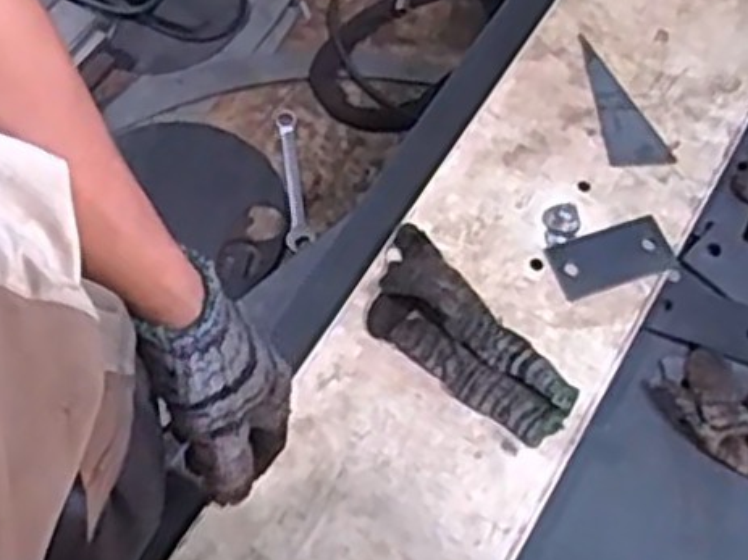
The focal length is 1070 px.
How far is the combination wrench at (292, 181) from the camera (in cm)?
191.8
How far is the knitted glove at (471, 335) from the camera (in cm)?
82.7
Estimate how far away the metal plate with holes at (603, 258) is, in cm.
88.4
